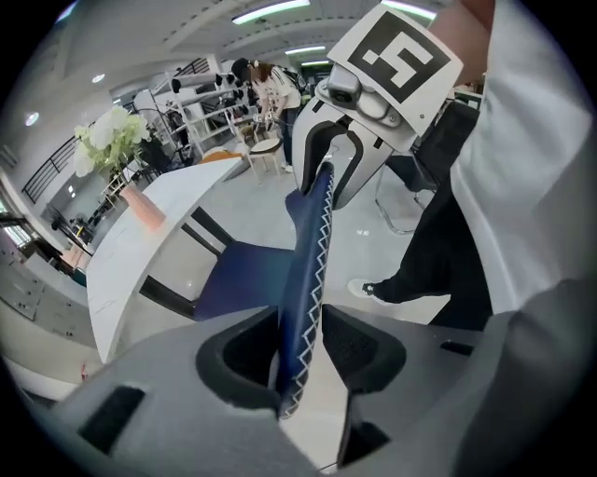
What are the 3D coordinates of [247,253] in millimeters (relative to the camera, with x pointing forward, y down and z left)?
(602, 75, 219)

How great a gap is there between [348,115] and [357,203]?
4.355 feet

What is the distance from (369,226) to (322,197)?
1.156m

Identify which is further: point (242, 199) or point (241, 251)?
point (242, 199)

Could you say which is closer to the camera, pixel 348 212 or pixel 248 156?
pixel 348 212

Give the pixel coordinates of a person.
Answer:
(270, 88)

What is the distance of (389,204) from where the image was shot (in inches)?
48.90

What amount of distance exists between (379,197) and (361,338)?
5.138 feet

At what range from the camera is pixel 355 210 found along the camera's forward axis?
4.098 feet

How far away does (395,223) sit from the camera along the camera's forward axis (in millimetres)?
1107

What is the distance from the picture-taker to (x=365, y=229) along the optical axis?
3.641ft

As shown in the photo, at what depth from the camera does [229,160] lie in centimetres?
45.0

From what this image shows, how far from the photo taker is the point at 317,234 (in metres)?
0.103

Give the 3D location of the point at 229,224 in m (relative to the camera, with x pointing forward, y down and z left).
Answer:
(1.370, -0.125, 0.692)

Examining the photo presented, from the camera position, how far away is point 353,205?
128.8cm

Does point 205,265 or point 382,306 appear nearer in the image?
point 382,306

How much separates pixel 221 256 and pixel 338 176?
157.4cm

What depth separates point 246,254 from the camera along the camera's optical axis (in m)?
0.603
